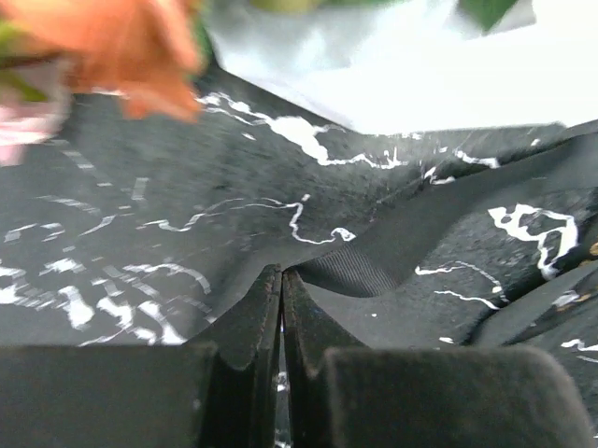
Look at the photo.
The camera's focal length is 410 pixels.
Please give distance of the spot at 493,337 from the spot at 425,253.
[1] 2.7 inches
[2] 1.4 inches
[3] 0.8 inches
[1]
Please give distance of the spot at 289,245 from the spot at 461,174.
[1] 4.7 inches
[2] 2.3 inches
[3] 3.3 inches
[3]
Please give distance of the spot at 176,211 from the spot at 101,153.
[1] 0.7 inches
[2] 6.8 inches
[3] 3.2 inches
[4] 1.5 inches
[4]
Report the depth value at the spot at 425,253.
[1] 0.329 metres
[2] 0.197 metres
[2]
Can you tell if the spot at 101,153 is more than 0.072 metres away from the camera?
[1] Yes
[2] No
[1]
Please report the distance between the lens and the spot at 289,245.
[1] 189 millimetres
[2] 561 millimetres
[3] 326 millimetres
[1]
